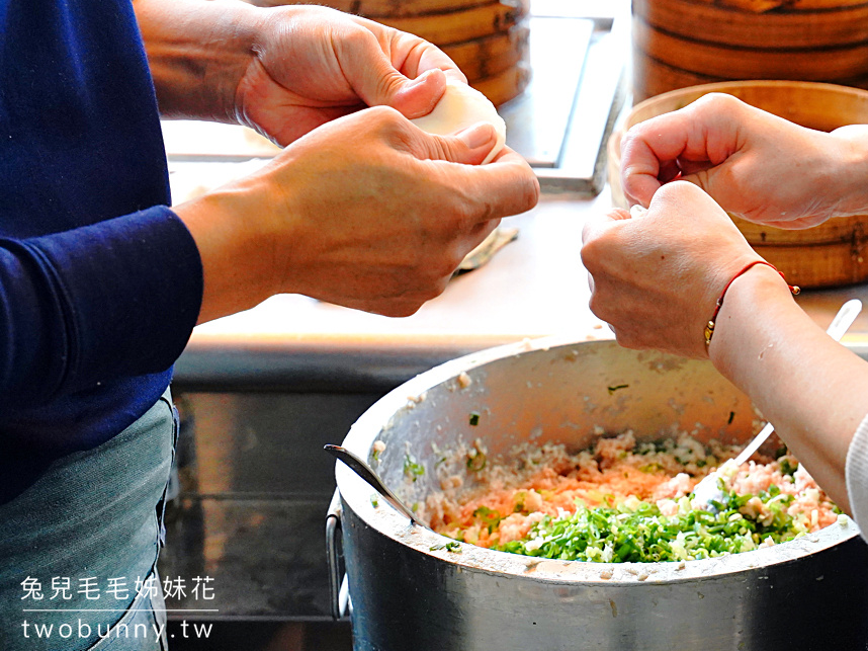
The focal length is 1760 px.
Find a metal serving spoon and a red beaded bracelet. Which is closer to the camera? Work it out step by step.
Metal serving spoon: at (710, 482), depth: about 133.2 cm
Red beaded bracelet: at (726, 288), depth: about 110.4 cm
Compare the depths: 110.4 < 133.2
Closer: red beaded bracelet
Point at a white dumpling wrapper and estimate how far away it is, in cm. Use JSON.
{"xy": [463, 114], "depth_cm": 129.3}
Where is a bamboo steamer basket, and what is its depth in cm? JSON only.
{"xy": [833, 236], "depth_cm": 155.7}
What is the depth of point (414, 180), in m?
1.168
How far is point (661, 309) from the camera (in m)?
1.144
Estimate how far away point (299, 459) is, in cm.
162.6
